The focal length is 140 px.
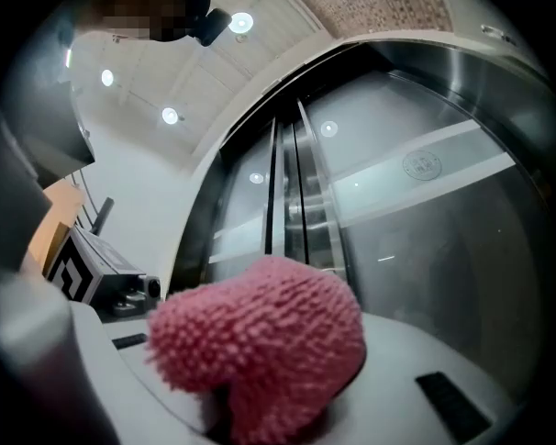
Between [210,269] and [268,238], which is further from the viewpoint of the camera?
[210,269]

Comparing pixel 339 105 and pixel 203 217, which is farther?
pixel 203 217

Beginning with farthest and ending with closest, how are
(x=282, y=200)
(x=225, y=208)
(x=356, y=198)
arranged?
(x=225, y=208)
(x=282, y=200)
(x=356, y=198)

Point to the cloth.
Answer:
(263, 341)

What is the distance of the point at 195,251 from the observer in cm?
97.0

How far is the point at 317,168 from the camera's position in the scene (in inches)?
22.15

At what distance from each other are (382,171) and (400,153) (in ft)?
0.33

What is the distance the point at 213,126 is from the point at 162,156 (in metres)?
1.96

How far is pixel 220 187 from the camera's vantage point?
4.454 feet

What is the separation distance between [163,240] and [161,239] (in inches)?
2.15

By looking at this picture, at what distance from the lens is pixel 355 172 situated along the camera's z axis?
45.5cm

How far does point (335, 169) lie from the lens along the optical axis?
1.717 ft

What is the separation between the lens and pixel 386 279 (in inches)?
10.84

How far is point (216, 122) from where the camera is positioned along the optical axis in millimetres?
3516

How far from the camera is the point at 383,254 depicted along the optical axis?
0.30 meters

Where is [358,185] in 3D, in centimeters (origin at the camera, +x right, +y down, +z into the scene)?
(27.6, -12.8, 42.8)

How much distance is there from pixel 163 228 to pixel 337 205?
13.889ft

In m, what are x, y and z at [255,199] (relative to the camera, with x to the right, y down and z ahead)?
(-0.137, -0.140, 0.831)
